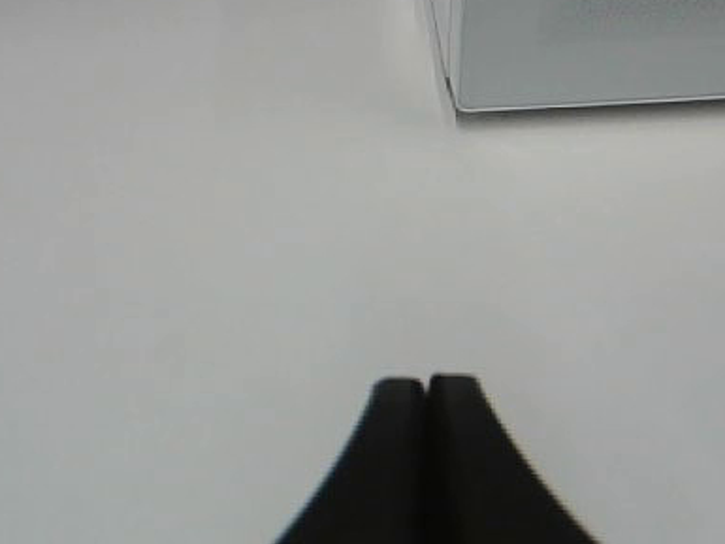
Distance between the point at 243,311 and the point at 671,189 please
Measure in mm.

163 millimetres.

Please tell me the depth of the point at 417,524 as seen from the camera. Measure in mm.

89 millimetres.

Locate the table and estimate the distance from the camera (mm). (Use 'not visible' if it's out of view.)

108,264, 329 millimetres

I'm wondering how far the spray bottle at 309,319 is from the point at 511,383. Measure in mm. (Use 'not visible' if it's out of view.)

not visible

